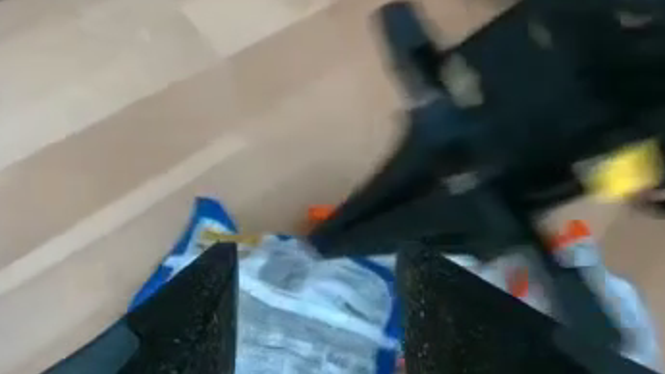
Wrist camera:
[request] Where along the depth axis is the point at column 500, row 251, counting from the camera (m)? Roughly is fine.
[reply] I'd say 0.27m.
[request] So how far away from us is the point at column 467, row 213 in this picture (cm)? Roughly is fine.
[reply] Roughly 27cm from the viewpoint.
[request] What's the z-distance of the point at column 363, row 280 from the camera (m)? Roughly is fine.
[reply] 0.33m.
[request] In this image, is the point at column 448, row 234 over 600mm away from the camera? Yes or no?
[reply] no
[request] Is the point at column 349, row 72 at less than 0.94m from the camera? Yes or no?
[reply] yes
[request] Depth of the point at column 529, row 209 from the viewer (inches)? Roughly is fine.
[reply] About 11in.
